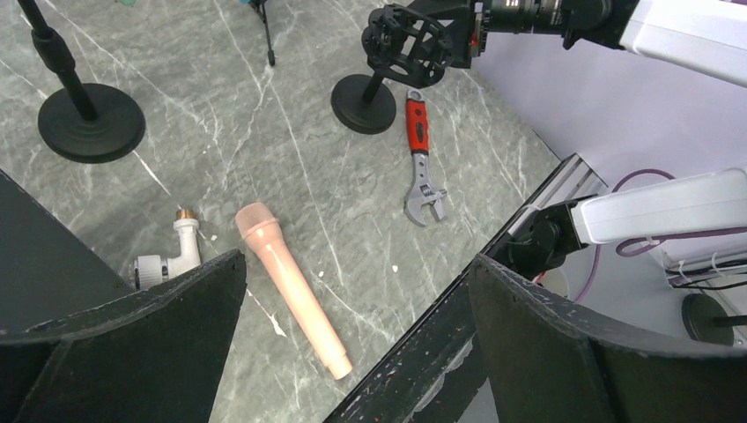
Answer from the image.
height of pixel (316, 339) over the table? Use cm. roughly 2.6 cm
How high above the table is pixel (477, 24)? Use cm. roughly 21.7 cm
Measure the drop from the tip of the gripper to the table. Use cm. roughly 35.2 cm
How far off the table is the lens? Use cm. roughly 49.1 cm
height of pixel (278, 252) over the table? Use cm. roughly 3.9 cm
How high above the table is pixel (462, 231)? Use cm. roughly 0.0 cm
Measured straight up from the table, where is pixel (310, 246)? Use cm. roughly 0.0 cm
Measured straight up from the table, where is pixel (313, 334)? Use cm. roughly 2.7 cm
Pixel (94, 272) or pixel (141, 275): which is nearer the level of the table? pixel (141, 275)
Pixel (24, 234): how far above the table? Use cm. roughly 20.3 cm
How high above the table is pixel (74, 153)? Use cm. roughly 1.5 cm
